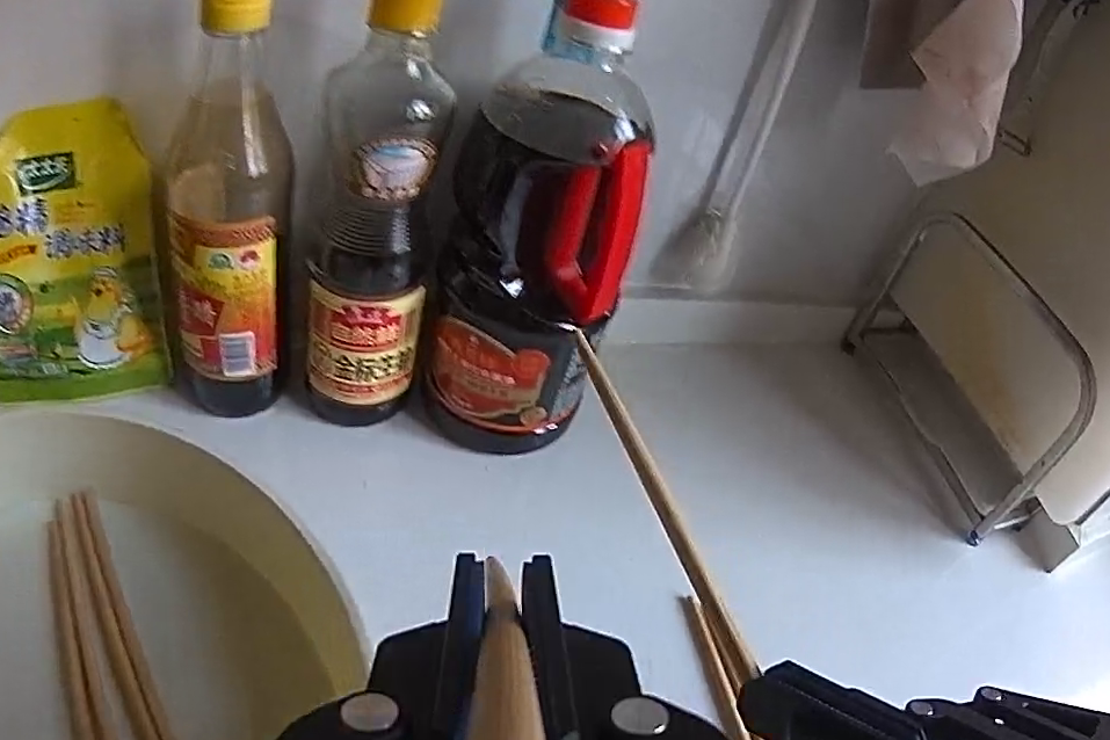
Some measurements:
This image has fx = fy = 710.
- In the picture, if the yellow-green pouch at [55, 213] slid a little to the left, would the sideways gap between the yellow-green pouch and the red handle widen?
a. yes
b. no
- a
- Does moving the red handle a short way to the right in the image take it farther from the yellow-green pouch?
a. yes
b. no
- a
